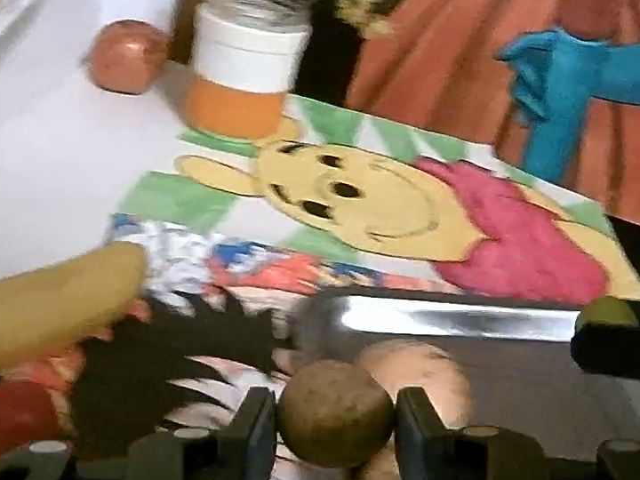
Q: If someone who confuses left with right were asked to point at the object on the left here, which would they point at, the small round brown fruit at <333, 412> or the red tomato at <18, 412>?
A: The small round brown fruit.
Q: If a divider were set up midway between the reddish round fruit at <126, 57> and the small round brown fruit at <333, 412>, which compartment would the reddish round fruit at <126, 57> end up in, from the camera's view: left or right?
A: Left.
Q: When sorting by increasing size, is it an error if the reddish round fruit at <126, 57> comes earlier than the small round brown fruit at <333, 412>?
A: Yes.
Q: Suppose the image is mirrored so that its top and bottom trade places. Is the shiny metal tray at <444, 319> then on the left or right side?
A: Right.
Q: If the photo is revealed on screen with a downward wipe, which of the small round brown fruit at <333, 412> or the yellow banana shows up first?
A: The yellow banana.
